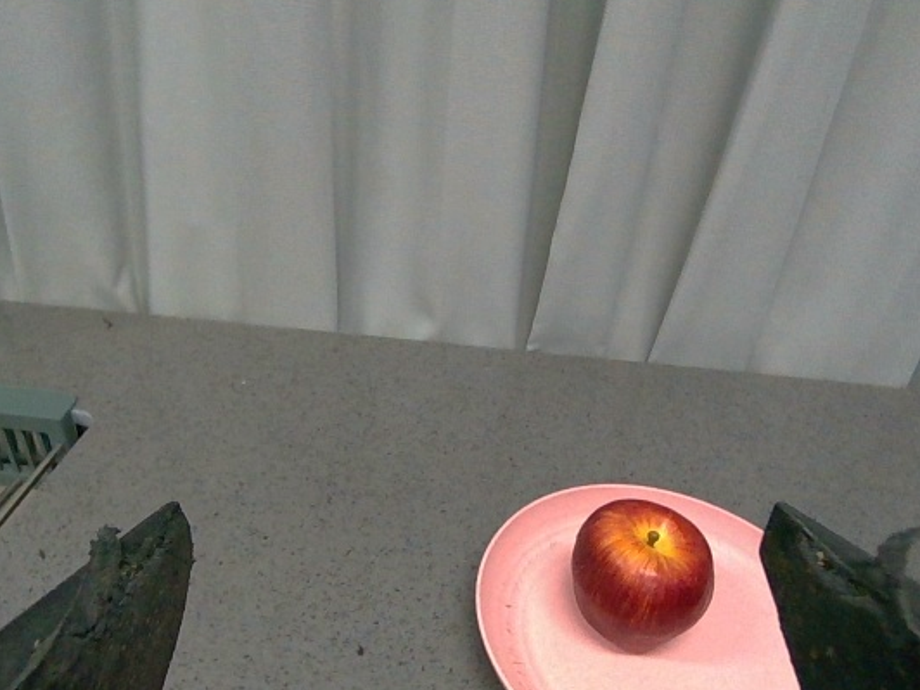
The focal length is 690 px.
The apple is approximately eight centimetres in width.
